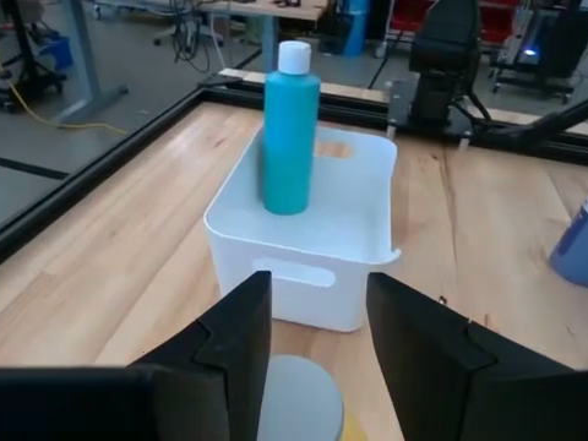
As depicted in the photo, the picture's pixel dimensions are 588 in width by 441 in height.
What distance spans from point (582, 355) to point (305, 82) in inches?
12.21

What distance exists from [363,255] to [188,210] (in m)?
0.186

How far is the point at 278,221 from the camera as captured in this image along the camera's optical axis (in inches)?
16.00

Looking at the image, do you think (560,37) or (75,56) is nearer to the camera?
(75,56)

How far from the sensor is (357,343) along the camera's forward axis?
0.301m

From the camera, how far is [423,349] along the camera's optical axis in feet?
0.235

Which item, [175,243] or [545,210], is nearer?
[175,243]

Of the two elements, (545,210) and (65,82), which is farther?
(65,82)

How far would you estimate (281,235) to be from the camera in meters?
0.389

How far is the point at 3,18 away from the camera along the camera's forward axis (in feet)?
7.561

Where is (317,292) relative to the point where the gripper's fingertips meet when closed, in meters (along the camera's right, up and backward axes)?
(0.009, -0.030, -0.166)

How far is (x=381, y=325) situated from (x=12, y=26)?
10.247ft

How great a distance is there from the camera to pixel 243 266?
27.3cm

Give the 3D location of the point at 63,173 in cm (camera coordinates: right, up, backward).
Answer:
(-116.8, 23.8, -196.9)

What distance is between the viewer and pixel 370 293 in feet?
0.331

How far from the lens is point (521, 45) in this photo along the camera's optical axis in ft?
11.939

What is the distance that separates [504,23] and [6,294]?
4557mm

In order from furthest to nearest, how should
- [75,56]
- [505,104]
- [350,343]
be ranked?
[505,104], [75,56], [350,343]

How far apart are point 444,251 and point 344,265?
184mm

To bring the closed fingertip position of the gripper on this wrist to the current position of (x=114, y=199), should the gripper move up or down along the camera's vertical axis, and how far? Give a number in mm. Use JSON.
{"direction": "up", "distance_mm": 43}

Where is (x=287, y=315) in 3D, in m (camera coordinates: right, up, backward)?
(-0.005, -0.072, -0.300)

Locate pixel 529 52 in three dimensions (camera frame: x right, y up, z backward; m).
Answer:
(2.111, 1.508, -3.581)

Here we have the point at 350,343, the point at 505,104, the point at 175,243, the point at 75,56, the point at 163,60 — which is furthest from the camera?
the point at 163,60

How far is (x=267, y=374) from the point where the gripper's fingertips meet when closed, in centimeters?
2.6

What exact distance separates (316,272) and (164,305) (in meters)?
0.129

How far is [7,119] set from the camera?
2.397 m

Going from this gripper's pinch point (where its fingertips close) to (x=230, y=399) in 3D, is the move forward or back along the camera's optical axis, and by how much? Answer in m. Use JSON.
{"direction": "back", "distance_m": 0.047}
